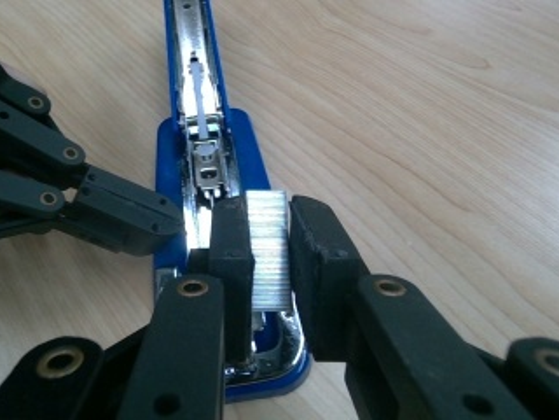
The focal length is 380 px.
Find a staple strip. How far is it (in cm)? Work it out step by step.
Pixel: (268, 251)
Endpoints: (266, 191), (274, 310)
Apparent size = sqrt((274 - 266)**2 + (310 - 191)**2) = 119 px
Real size ~ 3.0 cm
Distance = focal length * real size / apparent size = 380 * 3.0 / 119 = 9.6 cm
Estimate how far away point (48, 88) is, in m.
0.226
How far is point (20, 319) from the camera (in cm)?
15.7
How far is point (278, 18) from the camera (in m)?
0.251
